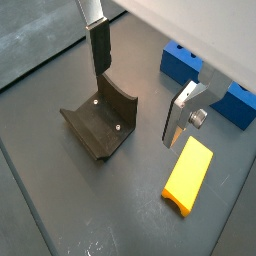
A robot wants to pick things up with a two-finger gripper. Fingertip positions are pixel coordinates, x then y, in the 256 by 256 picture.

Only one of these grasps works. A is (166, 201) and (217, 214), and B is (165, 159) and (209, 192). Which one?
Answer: B

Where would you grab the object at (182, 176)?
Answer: [[169, 162], [203, 192]]

